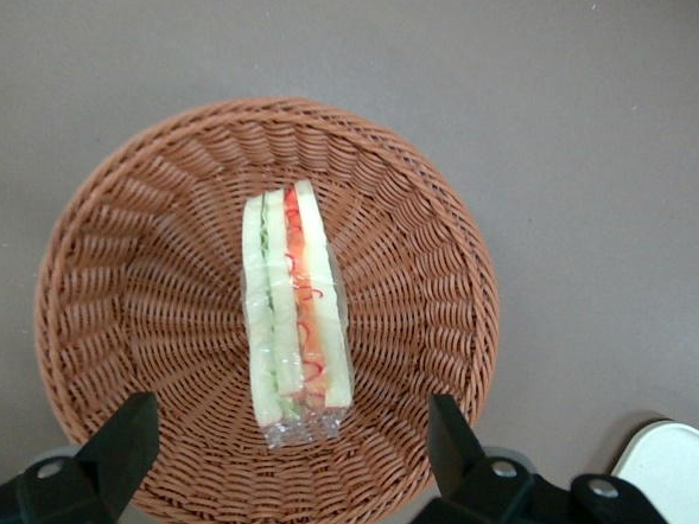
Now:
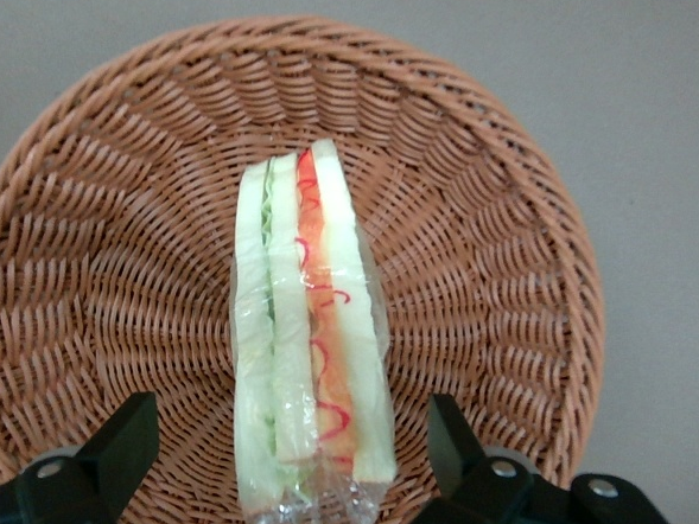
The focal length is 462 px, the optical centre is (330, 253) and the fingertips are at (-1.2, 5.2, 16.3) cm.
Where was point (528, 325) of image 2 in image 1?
[451, 311]
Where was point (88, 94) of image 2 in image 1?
[135, 150]
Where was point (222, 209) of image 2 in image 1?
[228, 229]
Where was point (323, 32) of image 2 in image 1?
[304, 109]
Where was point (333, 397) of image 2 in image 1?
[312, 357]
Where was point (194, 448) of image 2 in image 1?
[207, 408]
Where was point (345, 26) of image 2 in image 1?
[320, 105]
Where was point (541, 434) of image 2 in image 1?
[459, 388]
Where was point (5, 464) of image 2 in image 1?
[73, 417]
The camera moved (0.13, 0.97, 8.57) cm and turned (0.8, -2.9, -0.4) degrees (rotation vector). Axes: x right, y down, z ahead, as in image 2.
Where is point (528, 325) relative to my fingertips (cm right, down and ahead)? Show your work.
Match in image 1: (451, 311)
Lens distortion: small
Corrected for the turn = (451, 311) rotated by (-0.8, 2.9, 0.4) degrees = (476, 319)
Disparity in x = 476 - 528 = -52 px
Pixels from centre = 476 - 330 = 146 px
Depth = (focal length × move right - pixels from centre × move ahead) / disparity = (462 × 0.13 - 146 × 8.57) / (-52) = (60.06 - 1251.22) / (-52) = -1191.16 / (-52) = 22.9 cm
Right of the camera = (x - centre x) × depth / focal length = (528 - 330) × 22.9 / 462 = 9.8 cm
Down from the camera = (y - centre y) × depth / focal length = (325 - 253) × 22.9 / 462 = 3.6 cm
From the fingertips = (right, down, depth) - fingertips = (9.8, 3.6, 22.9) - (-1.2, 5.2, 16.3) = (11.0, -1.6, 6.6) cm
Between the fingers? no
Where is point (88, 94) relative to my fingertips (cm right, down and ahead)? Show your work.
Match in image 1: (135, 150)
Lens distortion: small
Corrected for the turn = (135, 150) rotated by (-0.8, 2.9, 0.4) degrees = (163, 157)
Disparity in x = 163 - 88 = 75 px
Pixels from centre = 163 - 330 = -167 px
Depth = (focal length × move right - pixels from centre × move ahead) / disparity = (462 × 0.13 - (-167) × 8.57) / 75 = (60.06 - (-1431.19)) / 75 = 1491.25 / 75 = 19.9 cm
Right of the camera ≈ -10.5 cm
Down from the camera ≈ -7.0 cm
From the fingertips = (right, down, depth) - fingertips = (-10.5, -7.0, 19.9) - (-1.2, 5.2, 16.3) = (-9.3, -12.2, 3.6) cm
Between the fingers? no
